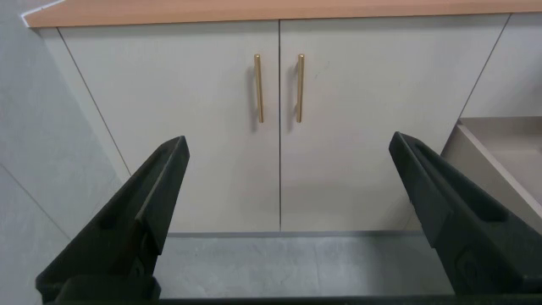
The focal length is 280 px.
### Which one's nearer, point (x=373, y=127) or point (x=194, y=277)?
point (x=373, y=127)

